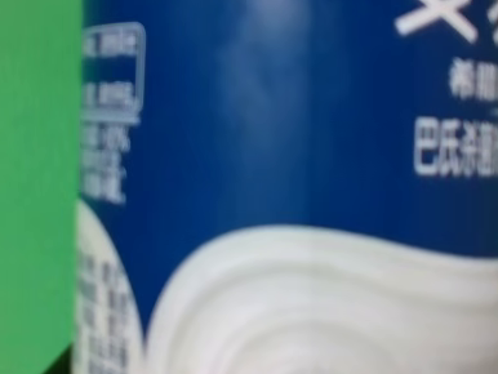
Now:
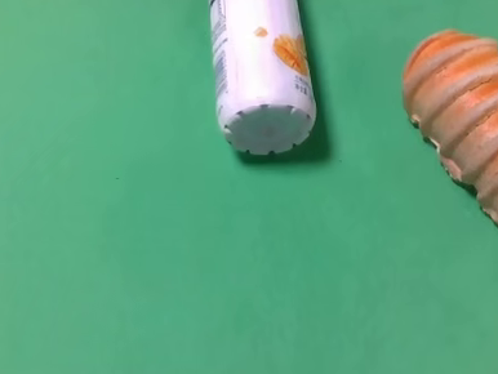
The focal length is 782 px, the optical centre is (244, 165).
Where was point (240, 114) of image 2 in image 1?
out of view
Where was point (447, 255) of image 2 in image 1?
out of view
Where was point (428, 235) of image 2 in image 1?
out of view
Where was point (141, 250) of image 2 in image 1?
out of view
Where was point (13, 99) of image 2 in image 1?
out of view
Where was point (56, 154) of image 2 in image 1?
out of view
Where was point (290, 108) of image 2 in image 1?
out of view
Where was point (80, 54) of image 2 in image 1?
out of view
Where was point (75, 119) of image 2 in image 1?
out of view
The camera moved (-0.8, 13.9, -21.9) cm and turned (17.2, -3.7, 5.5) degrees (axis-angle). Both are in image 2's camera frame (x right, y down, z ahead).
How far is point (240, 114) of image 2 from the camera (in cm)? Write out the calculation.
Match in image 1: out of view, so can't triangulate
Estimated depth ≈ 33.2 cm
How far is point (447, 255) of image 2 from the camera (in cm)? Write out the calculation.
Match in image 1: out of view, so can't triangulate
Estimated depth ≈ 34.5 cm
